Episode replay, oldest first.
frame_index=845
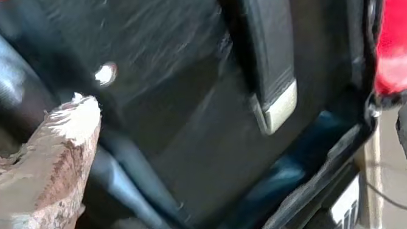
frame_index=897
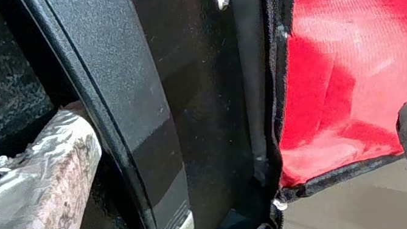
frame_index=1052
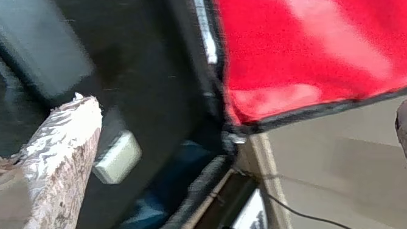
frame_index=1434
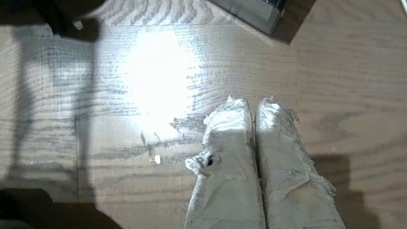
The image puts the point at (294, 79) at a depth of 57.0 centimetres.
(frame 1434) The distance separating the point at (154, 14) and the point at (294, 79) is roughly 22.5 centimetres.
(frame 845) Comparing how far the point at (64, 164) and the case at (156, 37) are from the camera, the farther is the case at (156, 37).
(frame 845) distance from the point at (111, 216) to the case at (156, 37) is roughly 8.1 centimetres
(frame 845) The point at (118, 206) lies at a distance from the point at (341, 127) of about 19.5 centimetres.
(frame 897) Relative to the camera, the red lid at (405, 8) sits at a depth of 20.7 centimetres.
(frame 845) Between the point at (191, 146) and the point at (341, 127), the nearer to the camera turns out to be the point at (191, 146).
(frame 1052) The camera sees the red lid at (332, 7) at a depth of 25.4 centimetres.
